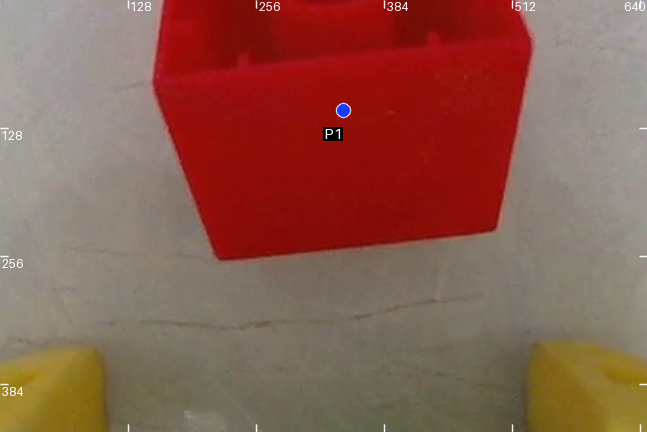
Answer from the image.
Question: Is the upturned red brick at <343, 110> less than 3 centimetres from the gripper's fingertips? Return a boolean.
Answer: false

